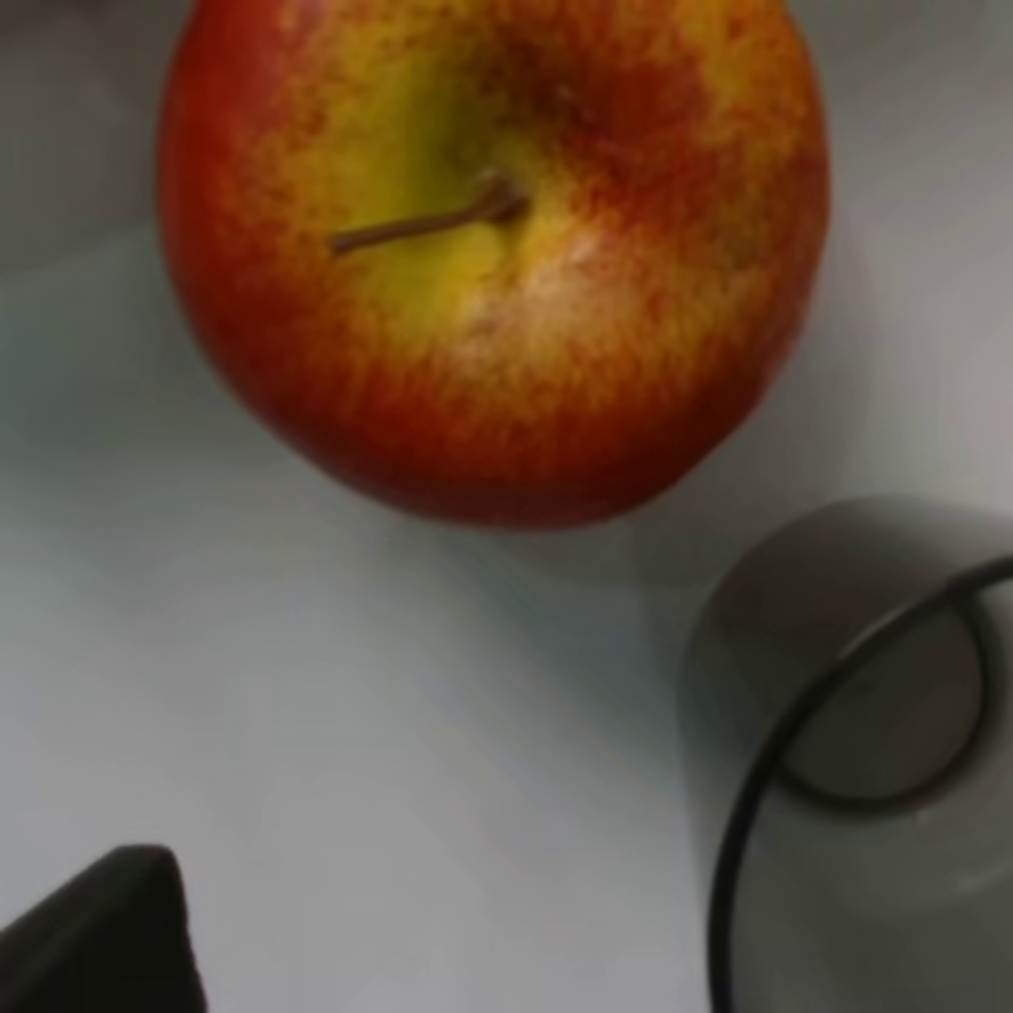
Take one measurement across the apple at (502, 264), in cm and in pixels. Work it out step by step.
Real span ≈ 7.4 cm
Edge pixels: (167, 264), (817, 264)
Apparent span = 817 - 167 = 650 px
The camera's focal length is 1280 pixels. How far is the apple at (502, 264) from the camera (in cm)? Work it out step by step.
Depth = focal length · real span / apparent span = 1280 · 7.4 / 650 = 14.6 cm
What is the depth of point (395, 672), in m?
0.22
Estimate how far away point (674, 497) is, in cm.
22.1
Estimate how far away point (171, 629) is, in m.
0.21
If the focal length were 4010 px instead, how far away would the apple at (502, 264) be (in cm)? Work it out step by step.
Depth = focal length · real span / apparent span = 4010 · 7.4 / 650 = 45.7 cm
